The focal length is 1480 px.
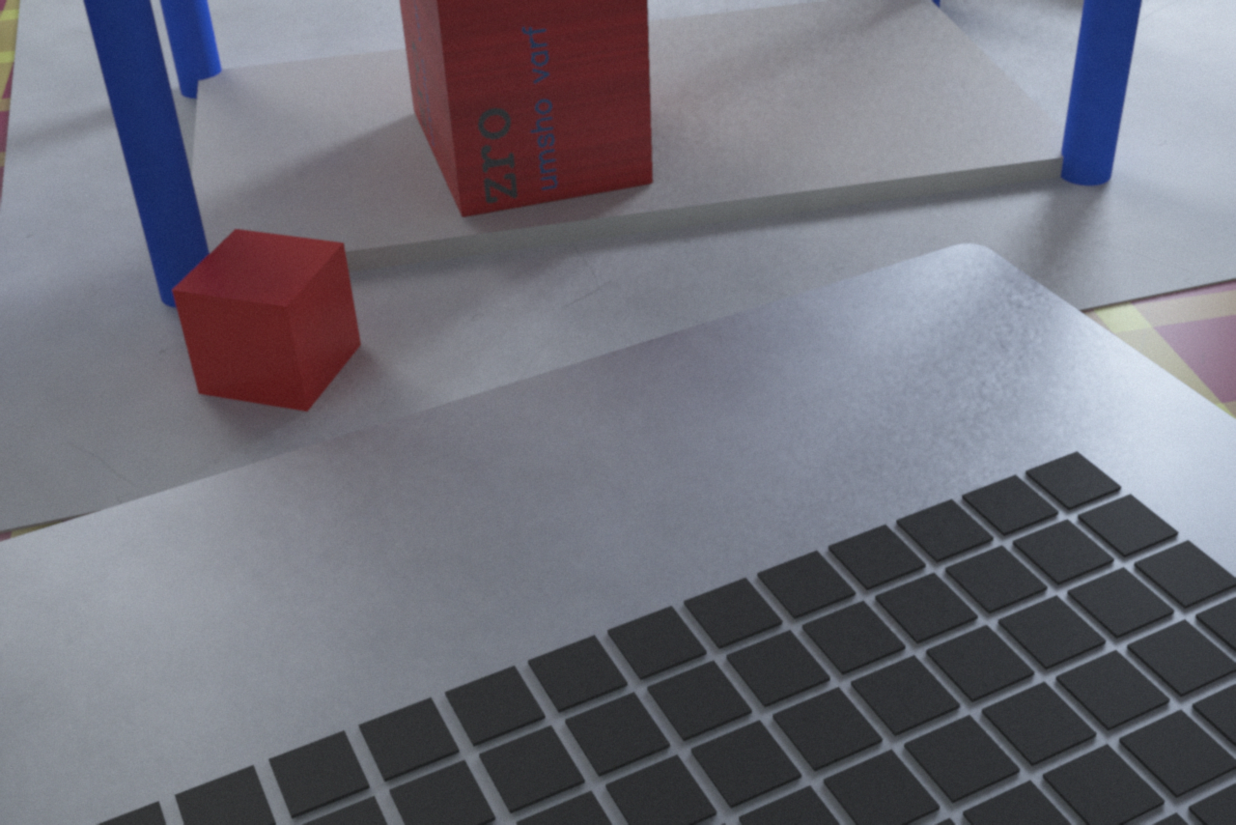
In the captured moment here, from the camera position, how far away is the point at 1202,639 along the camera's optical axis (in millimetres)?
315

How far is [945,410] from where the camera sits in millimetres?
386

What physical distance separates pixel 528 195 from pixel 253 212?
93 millimetres

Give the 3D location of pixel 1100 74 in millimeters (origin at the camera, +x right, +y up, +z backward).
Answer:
(156, 109, -482)

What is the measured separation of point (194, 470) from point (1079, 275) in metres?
0.27

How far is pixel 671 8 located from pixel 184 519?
1.230ft

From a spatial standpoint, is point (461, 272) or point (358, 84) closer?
point (461, 272)

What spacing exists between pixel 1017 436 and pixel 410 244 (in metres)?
0.20

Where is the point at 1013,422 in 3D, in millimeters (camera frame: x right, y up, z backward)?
(101, -3, -380)

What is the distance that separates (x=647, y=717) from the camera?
304mm

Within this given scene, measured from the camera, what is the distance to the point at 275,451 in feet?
1.32

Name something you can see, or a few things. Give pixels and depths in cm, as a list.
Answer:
- cube (268, 319): 40.1 cm

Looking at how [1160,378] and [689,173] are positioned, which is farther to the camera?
[689,173]

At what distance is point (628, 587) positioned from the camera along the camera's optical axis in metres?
0.34

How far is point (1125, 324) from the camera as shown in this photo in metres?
0.44

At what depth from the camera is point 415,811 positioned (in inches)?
11.28

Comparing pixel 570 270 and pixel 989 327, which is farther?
pixel 570 270

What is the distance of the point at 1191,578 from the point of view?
0.33m
